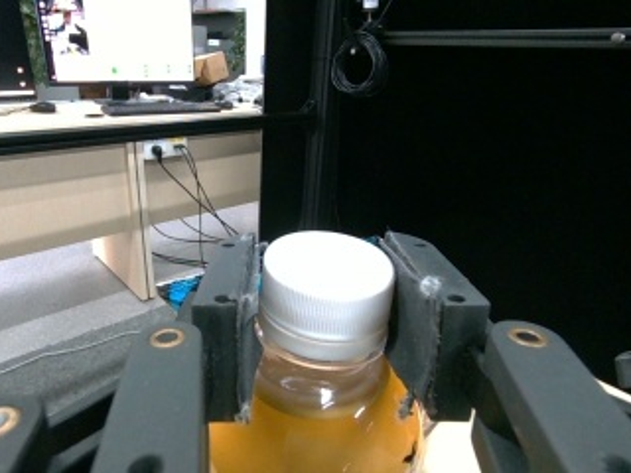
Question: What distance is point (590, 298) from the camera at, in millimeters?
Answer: I'd say 1073 millimeters.

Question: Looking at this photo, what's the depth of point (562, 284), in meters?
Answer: 1.104 meters from the camera.

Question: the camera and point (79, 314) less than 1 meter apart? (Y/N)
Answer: N.

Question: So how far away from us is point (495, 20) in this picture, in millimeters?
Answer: I'd say 1071 millimeters.

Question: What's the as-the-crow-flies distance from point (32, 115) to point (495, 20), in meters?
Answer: roughly 1.426 meters

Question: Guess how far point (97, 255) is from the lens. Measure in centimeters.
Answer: Approximately 201.0 centimeters.

